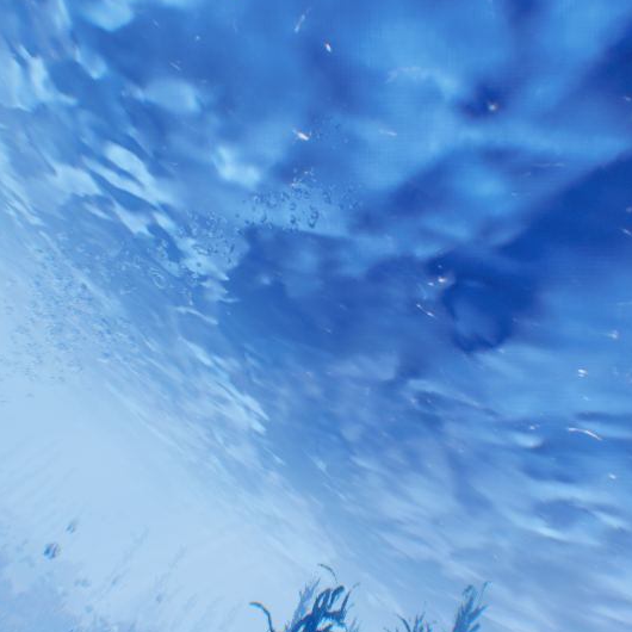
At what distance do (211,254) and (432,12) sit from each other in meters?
8.87

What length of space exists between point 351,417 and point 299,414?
2.96 metres

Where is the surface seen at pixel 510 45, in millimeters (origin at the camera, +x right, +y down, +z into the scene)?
(2666, -3660, 5210)

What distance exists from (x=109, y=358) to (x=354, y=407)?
22015 millimetres

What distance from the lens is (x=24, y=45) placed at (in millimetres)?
11894

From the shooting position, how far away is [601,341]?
663 centimetres

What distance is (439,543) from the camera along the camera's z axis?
15.1 metres

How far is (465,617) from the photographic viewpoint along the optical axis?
7.13m

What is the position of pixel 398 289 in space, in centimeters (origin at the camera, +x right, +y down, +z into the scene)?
(194, -60, 876)

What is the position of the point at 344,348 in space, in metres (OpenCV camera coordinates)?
(0.86, 1.00, 11.29)

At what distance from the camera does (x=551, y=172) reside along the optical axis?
5703 millimetres

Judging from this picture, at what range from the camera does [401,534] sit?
1685 centimetres

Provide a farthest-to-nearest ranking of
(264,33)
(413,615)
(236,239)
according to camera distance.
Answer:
(413,615) → (236,239) → (264,33)

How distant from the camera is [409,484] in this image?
541 inches

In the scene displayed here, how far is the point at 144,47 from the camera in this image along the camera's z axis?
30.1 feet

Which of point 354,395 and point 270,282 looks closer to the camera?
point 270,282

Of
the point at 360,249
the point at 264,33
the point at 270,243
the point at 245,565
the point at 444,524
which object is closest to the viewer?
the point at 264,33

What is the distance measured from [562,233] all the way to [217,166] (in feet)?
26.1

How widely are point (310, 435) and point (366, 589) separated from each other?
17556 mm

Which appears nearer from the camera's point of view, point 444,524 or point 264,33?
point 264,33

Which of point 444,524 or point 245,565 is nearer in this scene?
point 444,524

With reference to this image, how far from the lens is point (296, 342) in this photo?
12623 mm

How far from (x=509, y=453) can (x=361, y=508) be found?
10.2 meters
